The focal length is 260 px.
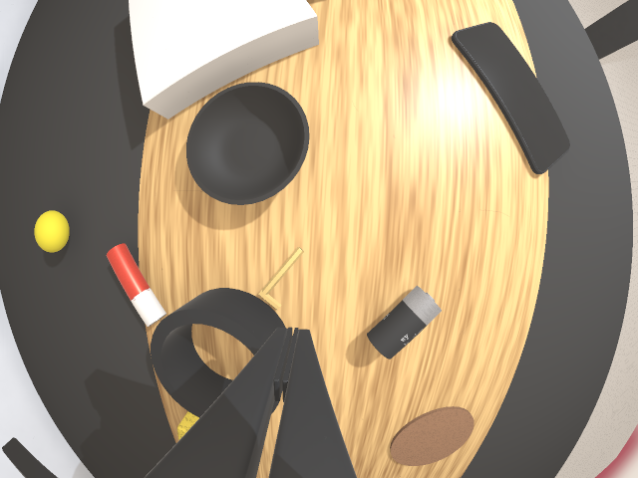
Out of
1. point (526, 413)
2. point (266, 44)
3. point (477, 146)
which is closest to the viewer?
point (266, 44)

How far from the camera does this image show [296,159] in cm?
16.0

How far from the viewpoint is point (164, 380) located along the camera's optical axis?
145 millimetres

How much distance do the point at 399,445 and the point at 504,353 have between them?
0.447ft

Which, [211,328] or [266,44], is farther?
[211,328]

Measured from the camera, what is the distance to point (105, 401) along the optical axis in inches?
8.26

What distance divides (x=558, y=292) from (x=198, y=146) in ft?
1.129

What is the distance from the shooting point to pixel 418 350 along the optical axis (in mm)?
187

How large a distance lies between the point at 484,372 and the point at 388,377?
9.9 centimetres

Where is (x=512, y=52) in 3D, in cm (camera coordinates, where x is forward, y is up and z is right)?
(15.1, 17.4, 18.0)

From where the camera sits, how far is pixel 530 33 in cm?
15.4

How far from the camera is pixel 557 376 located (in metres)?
0.190

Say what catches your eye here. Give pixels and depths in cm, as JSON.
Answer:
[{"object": "box", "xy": [210, 44], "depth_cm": 13.3}, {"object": "coaster", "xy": [432, 436], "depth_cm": 19.2}, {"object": "hex key", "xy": [278, 277], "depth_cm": 17.9}, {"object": "bowl", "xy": [247, 142], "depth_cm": 17.2}, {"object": "phone", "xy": [515, 93], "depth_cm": 15.6}, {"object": "battery", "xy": [404, 323], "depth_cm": 16.0}]

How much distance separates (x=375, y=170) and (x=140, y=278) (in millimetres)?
200

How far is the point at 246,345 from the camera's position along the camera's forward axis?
140 mm

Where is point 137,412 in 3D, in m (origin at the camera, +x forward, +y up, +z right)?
(0.208, -0.205, -0.215)

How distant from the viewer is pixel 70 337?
0.664ft
